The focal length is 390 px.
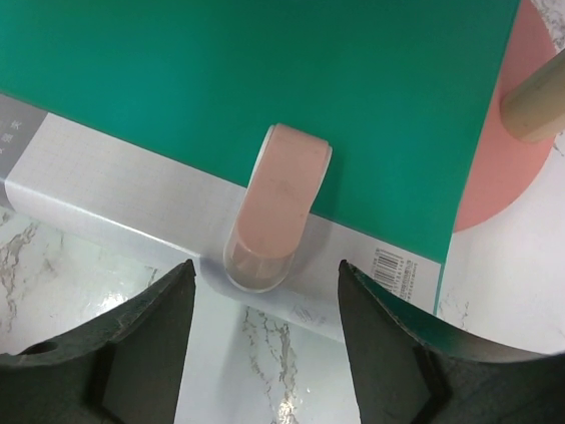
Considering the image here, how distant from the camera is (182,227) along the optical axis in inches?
6.45

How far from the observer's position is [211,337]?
0.196m

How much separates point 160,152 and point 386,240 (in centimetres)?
10.7

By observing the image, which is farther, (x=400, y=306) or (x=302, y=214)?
(x=302, y=214)

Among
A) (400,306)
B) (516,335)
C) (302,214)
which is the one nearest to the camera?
(400,306)

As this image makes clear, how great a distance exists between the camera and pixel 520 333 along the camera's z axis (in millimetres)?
209

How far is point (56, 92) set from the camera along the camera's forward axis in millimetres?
173

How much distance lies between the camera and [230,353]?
195 millimetres

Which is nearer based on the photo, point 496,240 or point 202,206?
point 202,206

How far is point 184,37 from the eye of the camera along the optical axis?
7.39 inches

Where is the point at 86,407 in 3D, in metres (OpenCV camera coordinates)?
(-0.031, 0.031, 0.060)

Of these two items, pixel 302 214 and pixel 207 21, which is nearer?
pixel 302 214

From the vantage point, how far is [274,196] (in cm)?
13.7

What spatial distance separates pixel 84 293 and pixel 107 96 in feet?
0.321

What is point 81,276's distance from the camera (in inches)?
7.73

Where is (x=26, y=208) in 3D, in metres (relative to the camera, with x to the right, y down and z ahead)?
(-0.113, -0.001, 0.169)

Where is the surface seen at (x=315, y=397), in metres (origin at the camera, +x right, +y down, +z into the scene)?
(0.016, 0.093, 0.194)

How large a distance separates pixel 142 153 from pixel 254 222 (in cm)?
7.0

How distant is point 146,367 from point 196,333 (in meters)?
0.111

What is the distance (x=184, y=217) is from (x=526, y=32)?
0.670 feet

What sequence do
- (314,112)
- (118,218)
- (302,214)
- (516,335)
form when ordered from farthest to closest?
(516,335) > (314,112) > (118,218) > (302,214)

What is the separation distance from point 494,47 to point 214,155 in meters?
0.156

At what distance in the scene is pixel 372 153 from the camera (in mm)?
185
